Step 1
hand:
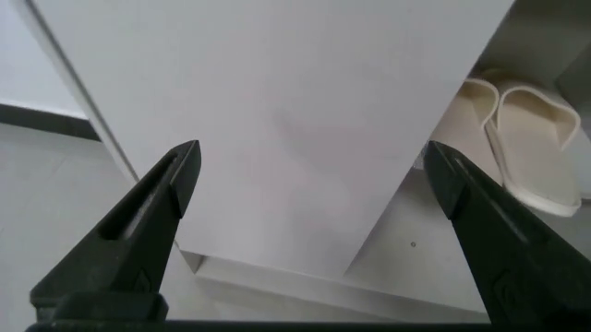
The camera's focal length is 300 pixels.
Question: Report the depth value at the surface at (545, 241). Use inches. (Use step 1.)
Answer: 2.9 inches.

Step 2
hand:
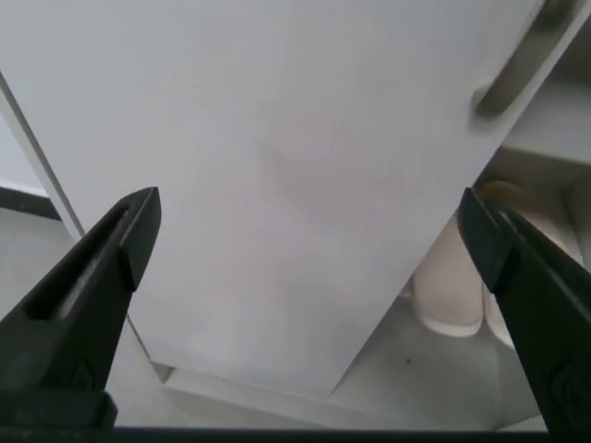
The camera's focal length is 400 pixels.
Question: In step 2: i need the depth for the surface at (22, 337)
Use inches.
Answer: 2.7 inches.

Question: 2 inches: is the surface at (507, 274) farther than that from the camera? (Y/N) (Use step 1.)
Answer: Y.

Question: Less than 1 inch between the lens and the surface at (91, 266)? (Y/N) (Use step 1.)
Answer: N.

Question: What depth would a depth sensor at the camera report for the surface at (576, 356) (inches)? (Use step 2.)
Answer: 3.0 inches.

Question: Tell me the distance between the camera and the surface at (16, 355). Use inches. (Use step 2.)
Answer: 2.6 inches.

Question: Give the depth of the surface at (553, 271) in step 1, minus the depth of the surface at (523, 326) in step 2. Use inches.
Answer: -1.1 inches.

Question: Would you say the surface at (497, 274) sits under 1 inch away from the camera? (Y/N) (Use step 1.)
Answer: N.

